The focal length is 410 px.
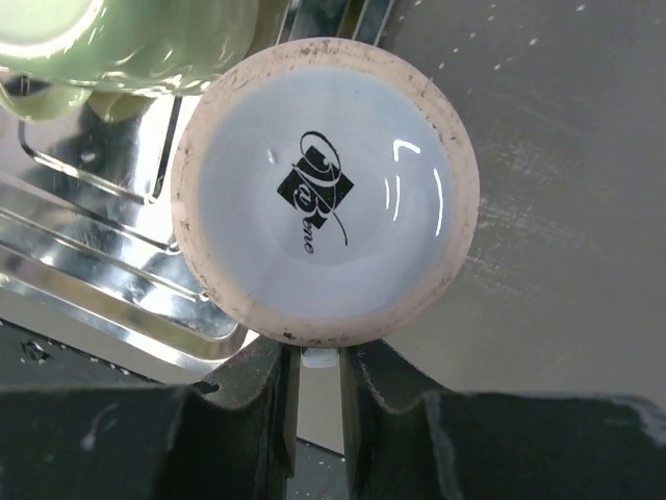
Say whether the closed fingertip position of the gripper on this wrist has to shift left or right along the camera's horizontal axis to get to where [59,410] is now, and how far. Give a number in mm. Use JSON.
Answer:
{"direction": "left", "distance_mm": 18}

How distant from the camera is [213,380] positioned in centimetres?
7.8

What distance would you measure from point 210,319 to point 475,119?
0.18 metres

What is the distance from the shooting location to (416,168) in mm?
86

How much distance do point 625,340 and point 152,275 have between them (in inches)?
10.35

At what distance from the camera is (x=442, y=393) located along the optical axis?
0.113 feet

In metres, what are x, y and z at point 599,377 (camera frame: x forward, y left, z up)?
(0.216, -0.143, -0.066)

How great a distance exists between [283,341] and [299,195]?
0.03 metres

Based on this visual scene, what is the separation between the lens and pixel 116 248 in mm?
241

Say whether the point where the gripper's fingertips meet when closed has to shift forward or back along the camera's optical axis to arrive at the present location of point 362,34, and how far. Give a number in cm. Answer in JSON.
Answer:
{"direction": "forward", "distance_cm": 2.9}

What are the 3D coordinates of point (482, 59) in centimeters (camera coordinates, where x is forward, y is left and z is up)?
(17.9, -6.6, 8.6)

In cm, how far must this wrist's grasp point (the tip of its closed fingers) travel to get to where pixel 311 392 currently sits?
12.1

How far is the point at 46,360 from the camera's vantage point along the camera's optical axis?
278 millimetres

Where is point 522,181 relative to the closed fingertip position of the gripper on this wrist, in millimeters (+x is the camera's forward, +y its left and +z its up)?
(43, -94, 54)

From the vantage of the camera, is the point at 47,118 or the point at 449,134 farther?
the point at 47,118

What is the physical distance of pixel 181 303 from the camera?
0.804 ft

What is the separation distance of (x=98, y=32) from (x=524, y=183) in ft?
0.59

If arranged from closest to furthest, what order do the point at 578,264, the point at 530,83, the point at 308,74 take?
1. the point at 308,74
2. the point at 530,83
3. the point at 578,264

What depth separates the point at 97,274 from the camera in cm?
25.0

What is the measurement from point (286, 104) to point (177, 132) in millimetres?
151

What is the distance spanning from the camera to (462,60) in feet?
0.59

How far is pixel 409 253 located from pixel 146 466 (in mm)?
70

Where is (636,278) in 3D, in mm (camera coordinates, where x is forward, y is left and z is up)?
(197, -148, -12)

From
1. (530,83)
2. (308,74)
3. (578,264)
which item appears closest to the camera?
(308,74)

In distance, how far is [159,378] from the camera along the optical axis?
268 mm

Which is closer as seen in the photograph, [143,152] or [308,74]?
[308,74]

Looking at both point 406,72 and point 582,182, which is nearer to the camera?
point 406,72
